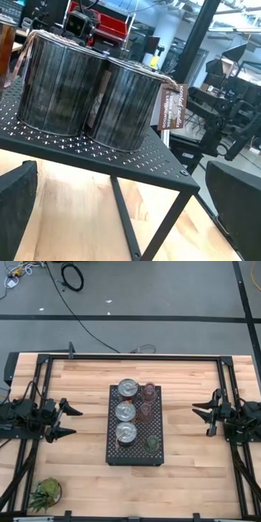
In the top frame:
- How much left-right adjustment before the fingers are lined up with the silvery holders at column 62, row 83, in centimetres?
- 5.2 centimetres left, approximately.
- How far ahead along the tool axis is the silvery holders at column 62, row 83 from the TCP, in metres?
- The silvery holders at column 62, row 83 is 0.138 metres ahead.
